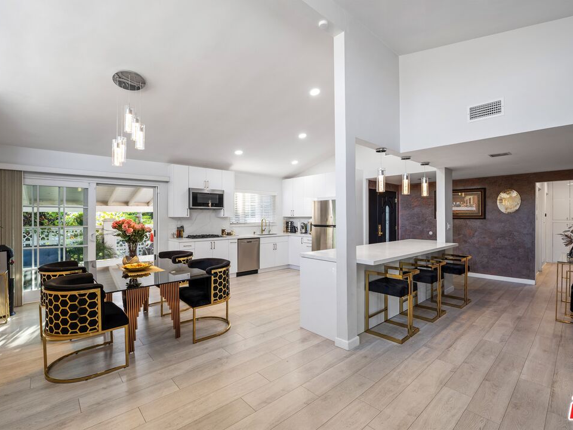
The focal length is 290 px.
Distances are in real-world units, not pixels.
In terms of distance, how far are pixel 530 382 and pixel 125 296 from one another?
3500mm

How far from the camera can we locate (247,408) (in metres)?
1.96

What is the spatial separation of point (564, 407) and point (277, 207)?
245 inches

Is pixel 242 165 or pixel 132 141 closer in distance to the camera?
pixel 132 141

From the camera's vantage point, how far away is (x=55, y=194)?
15.3 feet

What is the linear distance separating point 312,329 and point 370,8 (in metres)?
3.31

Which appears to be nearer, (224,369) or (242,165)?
(224,369)

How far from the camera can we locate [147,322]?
3.56 metres

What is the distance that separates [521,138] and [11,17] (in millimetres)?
4832

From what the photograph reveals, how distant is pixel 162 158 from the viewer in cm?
552

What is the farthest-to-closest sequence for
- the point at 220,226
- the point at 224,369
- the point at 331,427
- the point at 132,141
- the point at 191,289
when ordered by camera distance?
the point at 220,226 > the point at 132,141 > the point at 191,289 > the point at 224,369 > the point at 331,427

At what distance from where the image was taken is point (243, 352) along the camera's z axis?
9.01 ft

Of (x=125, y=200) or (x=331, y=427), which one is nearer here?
(x=331, y=427)

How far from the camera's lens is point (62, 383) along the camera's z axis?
2305 millimetres

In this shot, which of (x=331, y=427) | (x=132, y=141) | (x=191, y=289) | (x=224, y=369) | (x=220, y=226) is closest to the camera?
(x=331, y=427)

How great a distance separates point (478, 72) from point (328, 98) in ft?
6.62

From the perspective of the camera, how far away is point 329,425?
1.78 m

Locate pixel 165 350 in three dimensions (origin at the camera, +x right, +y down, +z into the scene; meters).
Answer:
(-1.16, 1.29, 2.81)

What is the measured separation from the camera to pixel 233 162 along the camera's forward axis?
6358 millimetres

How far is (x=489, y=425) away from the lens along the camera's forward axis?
1753 mm

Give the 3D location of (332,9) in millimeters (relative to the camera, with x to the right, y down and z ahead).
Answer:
(425, -1872, 2645)

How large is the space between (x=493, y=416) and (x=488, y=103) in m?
2.83

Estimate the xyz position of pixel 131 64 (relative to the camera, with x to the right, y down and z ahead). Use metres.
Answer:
(-1.63, -1.58, 3.11)
